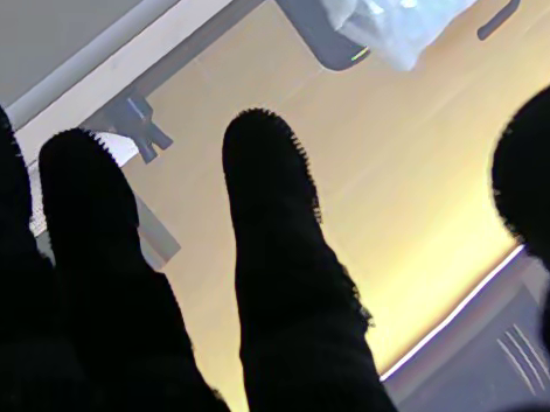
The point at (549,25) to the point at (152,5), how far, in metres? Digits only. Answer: 0.375
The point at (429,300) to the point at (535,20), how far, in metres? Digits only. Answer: 0.275
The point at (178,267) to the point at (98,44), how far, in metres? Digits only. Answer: 0.193
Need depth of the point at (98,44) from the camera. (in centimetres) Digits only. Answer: 46.9
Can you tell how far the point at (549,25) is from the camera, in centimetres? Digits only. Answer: 62.6
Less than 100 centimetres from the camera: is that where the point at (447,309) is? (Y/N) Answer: Y
